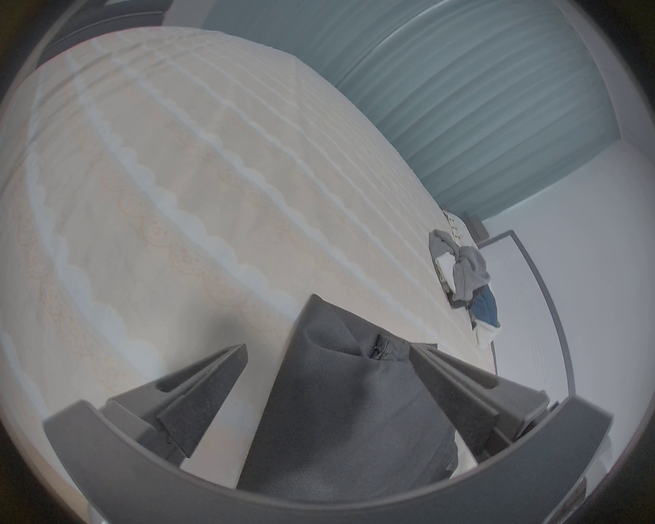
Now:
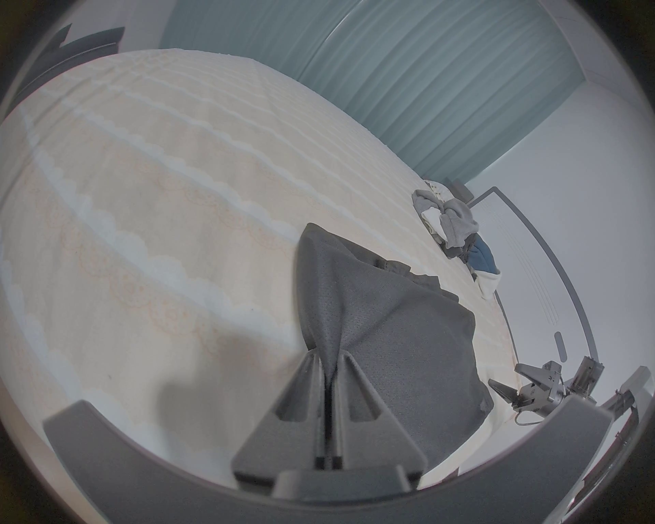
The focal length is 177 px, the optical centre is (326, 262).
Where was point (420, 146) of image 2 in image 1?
[445, 175]
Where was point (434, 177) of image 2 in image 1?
[453, 209]
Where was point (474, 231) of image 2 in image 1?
[485, 284]
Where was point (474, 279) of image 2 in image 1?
[473, 328]
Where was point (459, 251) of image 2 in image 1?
[465, 303]
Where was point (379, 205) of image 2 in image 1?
[394, 255]
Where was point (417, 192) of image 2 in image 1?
[435, 232]
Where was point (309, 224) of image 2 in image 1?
[312, 296]
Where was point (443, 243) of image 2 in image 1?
[451, 293]
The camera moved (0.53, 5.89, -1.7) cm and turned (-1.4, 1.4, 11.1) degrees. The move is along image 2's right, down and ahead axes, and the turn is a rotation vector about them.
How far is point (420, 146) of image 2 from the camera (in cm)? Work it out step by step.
In image 1: (445, 175)
Lens distortion: too large to triangulate
Estimated depth: about 122.4 cm
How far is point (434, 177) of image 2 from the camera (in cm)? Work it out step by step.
In image 1: (453, 209)
Lens distortion: too large to triangulate
Estimated depth: about 144.8 cm
